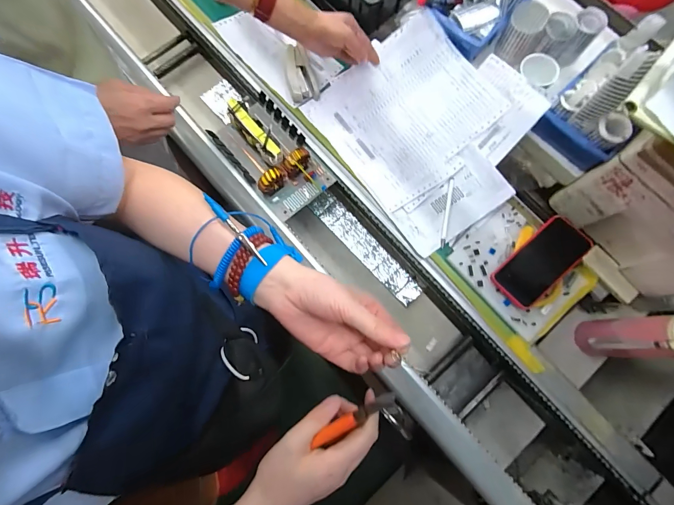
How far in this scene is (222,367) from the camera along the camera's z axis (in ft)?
1.437

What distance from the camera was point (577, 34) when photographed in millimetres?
601

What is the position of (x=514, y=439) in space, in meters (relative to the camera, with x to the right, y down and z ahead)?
(0.323, 0.342, 0.648)

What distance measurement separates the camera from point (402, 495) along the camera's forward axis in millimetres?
983

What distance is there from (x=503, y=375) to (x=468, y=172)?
376mm

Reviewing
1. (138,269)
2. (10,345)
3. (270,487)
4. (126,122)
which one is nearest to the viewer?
(10,345)

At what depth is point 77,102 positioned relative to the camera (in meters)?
0.274

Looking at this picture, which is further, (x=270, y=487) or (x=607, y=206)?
(x=607, y=206)

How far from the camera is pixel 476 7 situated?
24.71 inches

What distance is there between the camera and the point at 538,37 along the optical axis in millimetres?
614

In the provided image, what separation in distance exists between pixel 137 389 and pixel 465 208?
572mm

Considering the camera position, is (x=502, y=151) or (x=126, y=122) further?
(x=502, y=151)

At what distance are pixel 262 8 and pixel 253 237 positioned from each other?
0.410 m

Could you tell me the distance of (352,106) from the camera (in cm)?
65.4

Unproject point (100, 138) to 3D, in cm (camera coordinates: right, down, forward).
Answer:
(-20.0, -9.6, 28.4)

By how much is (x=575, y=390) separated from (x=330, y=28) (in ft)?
2.323

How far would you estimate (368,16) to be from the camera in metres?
0.698

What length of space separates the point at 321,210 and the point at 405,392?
0.388 meters

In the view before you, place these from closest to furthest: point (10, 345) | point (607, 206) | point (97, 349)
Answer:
point (10, 345), point (97, 349), point (607, 206)

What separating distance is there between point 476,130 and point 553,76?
14.5 cm

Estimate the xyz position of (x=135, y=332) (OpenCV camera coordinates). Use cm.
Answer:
(-13.7, 5.4, 22.8)

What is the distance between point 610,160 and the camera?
0.566 meters

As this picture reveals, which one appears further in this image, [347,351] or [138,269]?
[347,351]
